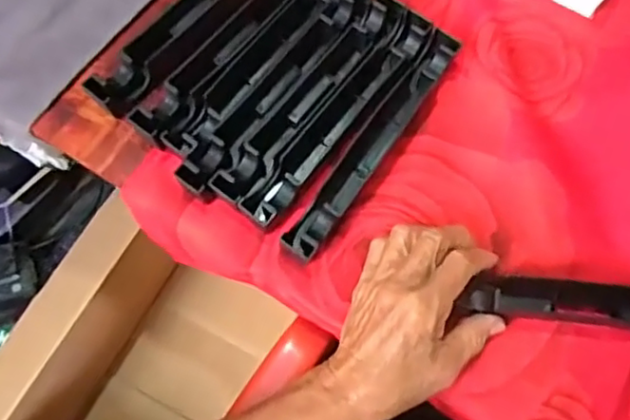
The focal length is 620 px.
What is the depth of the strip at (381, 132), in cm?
44.1
